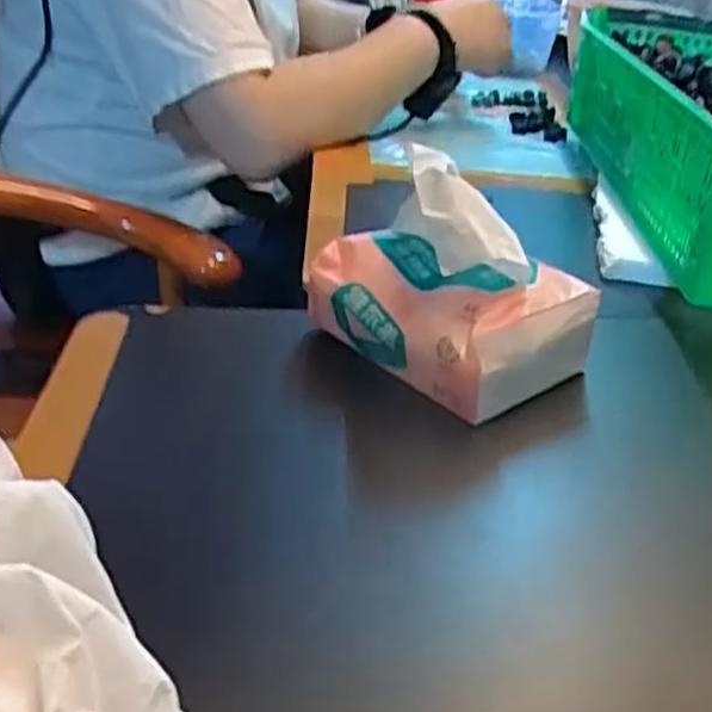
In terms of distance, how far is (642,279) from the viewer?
56.7 cm

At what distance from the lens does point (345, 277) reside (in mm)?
473

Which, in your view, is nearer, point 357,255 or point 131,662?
point 131,662

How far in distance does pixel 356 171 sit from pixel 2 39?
0.392m

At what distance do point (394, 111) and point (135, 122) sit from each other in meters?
0.248

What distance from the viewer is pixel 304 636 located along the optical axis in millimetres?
541

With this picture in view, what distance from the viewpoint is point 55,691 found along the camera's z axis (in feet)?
0.686

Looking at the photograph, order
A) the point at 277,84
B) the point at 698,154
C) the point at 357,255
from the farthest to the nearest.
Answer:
the point at 277,84
the point at 698,154
the point at 357,255

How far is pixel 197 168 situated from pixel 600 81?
1.407 ft

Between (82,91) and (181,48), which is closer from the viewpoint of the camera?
(181,48)

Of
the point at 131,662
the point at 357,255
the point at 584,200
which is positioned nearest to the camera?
the point at 131,662

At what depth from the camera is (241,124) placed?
2.509ft

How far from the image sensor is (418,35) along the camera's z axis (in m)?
0.841

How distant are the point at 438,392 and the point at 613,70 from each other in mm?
463

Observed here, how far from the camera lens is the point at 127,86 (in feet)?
2.776

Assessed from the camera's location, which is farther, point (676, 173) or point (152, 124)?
point (152, 124)

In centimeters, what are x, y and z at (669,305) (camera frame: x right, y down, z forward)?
(21.6, -3.6, 54.8)

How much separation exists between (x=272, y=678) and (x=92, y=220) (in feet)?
1.550

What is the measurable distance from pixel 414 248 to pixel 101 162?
56.6 cm

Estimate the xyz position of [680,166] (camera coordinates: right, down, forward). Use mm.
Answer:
(228, -133, 569)

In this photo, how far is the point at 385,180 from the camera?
2.443 feet

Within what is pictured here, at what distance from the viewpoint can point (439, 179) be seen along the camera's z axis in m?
0.426

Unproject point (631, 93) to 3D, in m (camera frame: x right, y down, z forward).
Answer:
(0.230, -0.217, 0.687)
